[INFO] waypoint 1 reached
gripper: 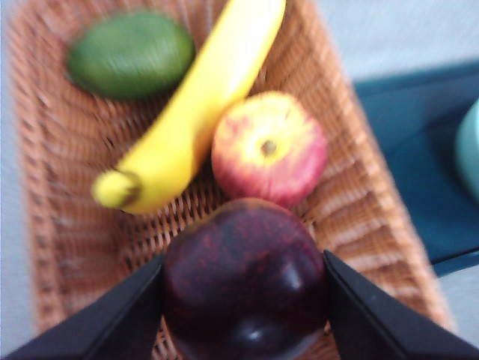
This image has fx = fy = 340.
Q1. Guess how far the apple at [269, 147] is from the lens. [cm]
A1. About 19.1cm

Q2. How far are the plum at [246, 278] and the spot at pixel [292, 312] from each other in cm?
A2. About 1.6cm

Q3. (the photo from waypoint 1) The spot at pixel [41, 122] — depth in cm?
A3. About 19.7cm

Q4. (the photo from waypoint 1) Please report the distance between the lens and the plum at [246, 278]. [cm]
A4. About 9.2cm

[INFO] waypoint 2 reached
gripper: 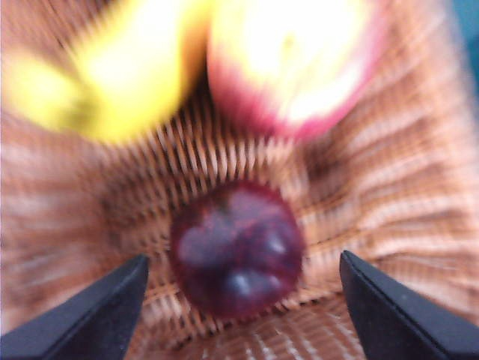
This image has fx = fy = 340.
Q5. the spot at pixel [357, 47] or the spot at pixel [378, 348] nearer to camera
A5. The spot at pixel [378, 348]

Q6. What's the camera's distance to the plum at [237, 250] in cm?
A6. About 13.2cm

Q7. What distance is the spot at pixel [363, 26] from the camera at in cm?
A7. About 13.5cm

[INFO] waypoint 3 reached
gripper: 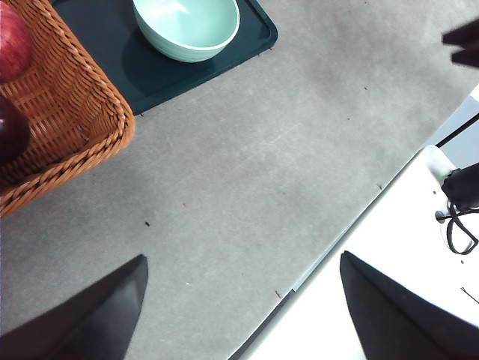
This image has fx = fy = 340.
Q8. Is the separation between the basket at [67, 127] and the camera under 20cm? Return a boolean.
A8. False

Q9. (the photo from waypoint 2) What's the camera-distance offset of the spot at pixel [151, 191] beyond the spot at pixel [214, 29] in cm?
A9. About 4.8cm

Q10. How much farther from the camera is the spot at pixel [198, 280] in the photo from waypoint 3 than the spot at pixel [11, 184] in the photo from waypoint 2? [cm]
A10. 20.9cm

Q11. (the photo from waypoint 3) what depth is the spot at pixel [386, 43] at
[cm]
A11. About 58.5cm

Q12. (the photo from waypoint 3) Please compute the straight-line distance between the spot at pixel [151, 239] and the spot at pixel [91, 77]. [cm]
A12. About 16.0cm

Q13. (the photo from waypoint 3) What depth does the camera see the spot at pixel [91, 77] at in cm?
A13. About 30.4cm

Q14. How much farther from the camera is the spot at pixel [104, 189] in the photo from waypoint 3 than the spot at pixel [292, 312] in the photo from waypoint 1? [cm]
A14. 24.5cm

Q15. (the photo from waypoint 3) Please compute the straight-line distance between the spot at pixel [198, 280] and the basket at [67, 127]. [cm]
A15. About 19.8cm

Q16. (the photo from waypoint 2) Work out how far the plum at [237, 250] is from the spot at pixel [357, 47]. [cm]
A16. About 9.3cm

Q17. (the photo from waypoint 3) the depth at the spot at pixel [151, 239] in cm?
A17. About 34.0cm

